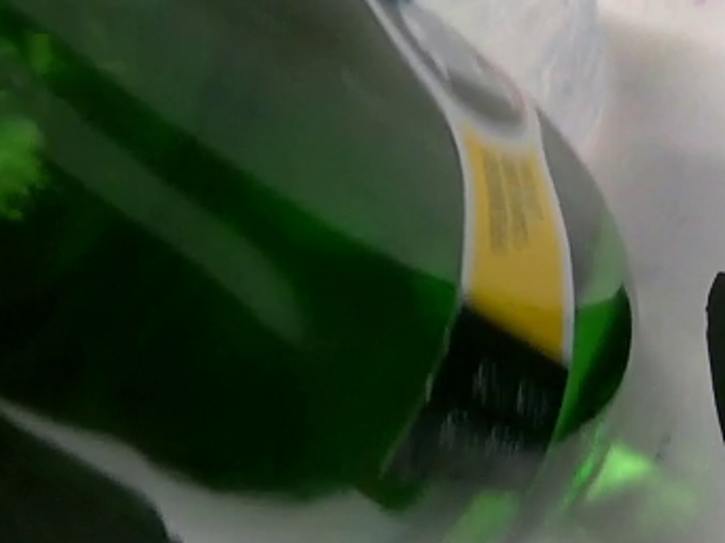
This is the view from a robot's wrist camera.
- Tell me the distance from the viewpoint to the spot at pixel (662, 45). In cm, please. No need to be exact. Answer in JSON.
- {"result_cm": 18}
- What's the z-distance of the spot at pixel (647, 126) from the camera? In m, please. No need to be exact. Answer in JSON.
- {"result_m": 0.18}
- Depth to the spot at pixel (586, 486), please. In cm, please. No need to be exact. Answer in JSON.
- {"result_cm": 17}
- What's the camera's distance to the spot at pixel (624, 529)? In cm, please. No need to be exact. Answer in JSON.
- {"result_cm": 16}
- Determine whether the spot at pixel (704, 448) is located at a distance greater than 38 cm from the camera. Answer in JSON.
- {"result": false}
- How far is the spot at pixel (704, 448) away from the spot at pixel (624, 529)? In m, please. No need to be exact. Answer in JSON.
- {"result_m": 0.02}
